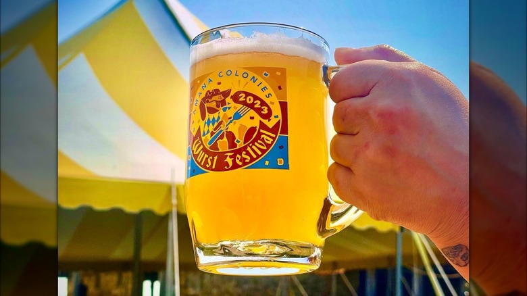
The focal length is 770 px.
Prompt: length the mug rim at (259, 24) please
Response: 7.9 centimetres

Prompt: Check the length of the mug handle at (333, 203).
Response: 9.7 centimetres

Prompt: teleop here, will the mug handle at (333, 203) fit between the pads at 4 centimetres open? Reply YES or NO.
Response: YES

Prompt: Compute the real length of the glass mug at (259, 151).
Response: 14.2 centimetres

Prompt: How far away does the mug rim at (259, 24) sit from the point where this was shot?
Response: 45.4 centimetres

